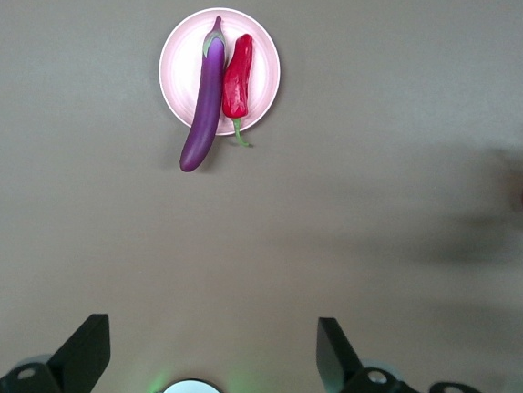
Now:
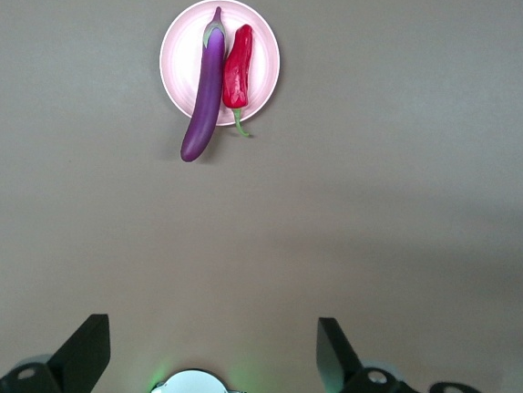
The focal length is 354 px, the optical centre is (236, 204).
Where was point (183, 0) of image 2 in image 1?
[183, 9]
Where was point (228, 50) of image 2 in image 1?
[228, 60]
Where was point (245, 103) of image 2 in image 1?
[245, 113]
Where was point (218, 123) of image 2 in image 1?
[217, 133]
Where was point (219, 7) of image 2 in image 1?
[219, 17]
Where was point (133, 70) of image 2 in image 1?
[132, 79]
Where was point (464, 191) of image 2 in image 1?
[464, 201]
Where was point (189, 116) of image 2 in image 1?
[188, 125]
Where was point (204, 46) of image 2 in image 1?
[204, 55]
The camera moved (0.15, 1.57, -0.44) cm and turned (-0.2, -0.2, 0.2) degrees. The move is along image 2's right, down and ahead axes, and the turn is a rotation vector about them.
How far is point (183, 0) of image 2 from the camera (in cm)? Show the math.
Match in image 1: (183, 9)
Lens distortion: small
Corrected for the turn = (183, 9) rotated by (0.2, 0.2, -0.2) degrees = (183, 8)
Parallax in y = 8 - 0 = 8 px, too small to triangulate
Depth by eye: about 58.1 cm
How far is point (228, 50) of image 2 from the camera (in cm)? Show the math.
Match in image 1: (228, 60)
Lens distortion: small
Corrected for the turn = (228, 60) rotated by (0.2, 0.2, -0.2) degrees = (229, 59)
Parallax in y = 59 - 50 = 9 px, too small to triangulate
Depth by eye: about 58.5 cm
